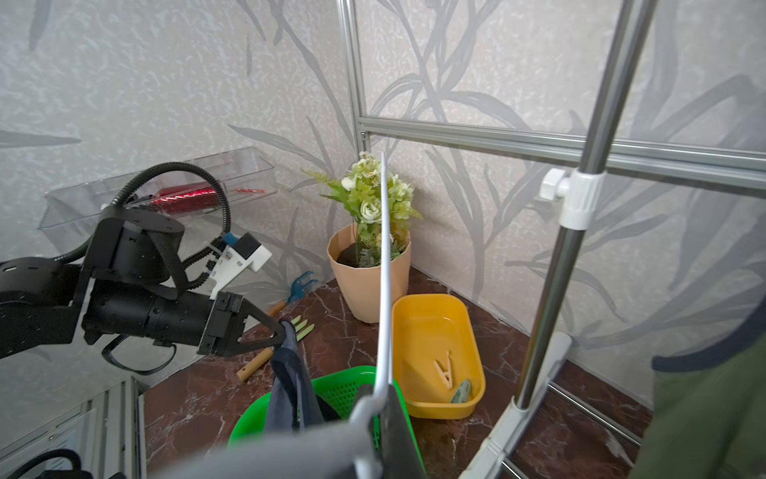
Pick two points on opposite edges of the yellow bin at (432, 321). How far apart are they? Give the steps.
Actual size ≈ 24.6 cm
Edges: (435, 294), (441, 418)
Size in pixels = √((441 - 435)² + (418 - 294)²) = 124 px
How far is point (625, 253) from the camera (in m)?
0.43
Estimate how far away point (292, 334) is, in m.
0.38
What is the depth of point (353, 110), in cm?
74.8
